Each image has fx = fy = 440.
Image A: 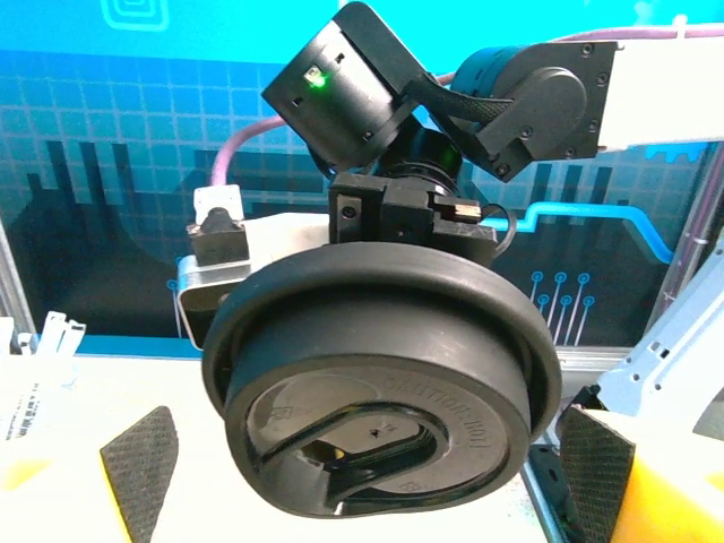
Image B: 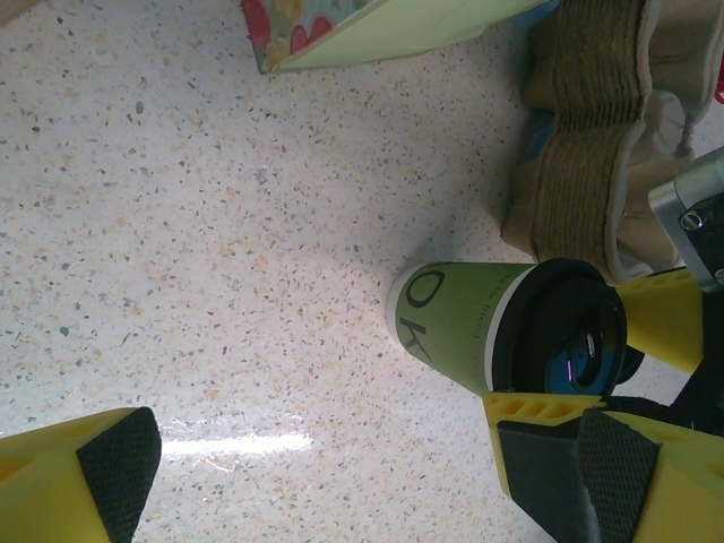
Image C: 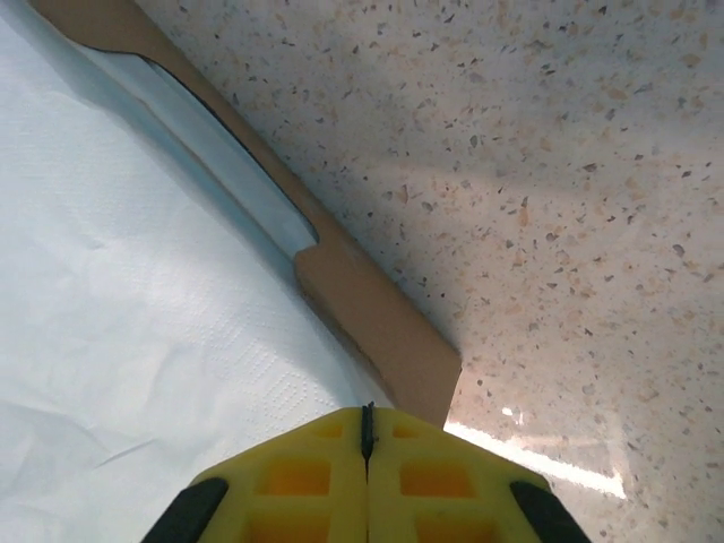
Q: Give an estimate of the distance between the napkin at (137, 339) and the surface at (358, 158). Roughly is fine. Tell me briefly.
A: About 92 millimetres apart.
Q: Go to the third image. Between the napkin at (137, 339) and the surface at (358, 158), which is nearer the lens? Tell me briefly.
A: The napkin at (137, 339) is nearer the lens.
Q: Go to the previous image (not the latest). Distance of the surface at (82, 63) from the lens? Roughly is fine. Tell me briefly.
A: Roughly 185 millimetres.
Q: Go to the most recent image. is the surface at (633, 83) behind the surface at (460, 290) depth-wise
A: No
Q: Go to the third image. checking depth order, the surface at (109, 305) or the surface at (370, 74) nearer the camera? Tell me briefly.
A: The surface at (109, 305) sits closer.
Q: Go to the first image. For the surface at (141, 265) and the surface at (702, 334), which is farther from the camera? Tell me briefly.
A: The surface at (141, 265) is the farther one.
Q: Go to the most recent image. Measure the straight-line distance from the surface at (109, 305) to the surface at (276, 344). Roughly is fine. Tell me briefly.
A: Estimated: 56 millimetres.
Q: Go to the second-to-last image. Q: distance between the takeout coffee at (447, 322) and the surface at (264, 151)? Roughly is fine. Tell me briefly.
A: Approximately 132 millimetres.
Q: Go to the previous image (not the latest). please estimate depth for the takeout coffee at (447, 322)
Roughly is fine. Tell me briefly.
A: Roughly 229 millimetres from the viewpoint.
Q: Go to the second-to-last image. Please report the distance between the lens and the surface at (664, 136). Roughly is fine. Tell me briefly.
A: The depth is 273 millimetres.
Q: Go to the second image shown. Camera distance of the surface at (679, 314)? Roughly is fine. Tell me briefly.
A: It's about 215 millimetres away.
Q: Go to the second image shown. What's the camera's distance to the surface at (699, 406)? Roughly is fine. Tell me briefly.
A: Maybe 130 millimetres.
